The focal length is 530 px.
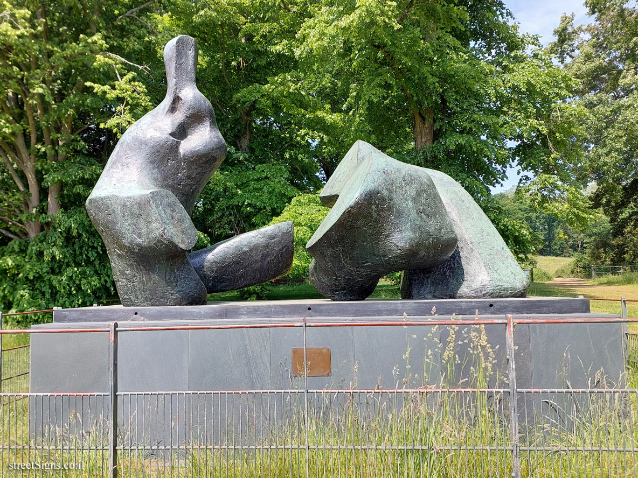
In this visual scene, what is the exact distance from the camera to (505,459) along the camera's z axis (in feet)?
12.2

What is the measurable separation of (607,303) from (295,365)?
1634 centimetres

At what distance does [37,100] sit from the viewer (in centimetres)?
1275

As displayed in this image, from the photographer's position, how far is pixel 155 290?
558 centimetres

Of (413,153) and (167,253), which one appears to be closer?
(167,253)

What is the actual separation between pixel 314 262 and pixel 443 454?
2.80 metres

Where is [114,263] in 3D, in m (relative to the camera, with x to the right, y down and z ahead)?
(-2.20, 0.26, 5.67)

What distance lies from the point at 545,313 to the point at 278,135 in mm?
13112

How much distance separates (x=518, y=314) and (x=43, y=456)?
14.2ft

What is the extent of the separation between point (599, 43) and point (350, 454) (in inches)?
1077

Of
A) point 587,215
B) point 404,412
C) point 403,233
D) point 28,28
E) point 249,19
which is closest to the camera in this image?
point 404,412

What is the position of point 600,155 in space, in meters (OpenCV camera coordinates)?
(11.73, -3.50, 21.95)

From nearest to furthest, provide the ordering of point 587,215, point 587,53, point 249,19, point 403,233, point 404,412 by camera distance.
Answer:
1. point 404,412
2. point 403,233
3. point 587,215
4. point 249,19
5. point 587,53

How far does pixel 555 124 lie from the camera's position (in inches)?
591

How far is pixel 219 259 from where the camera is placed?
599cm

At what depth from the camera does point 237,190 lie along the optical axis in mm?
14515

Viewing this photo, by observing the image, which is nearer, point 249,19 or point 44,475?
point 44,475

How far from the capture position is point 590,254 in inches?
1494

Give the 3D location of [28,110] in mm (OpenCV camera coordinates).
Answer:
(-7277, -3237, 13233)

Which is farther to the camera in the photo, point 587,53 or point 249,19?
point 587,53

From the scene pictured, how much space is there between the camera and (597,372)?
410cm

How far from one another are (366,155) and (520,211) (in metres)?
48.0

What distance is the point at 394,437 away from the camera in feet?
12.8
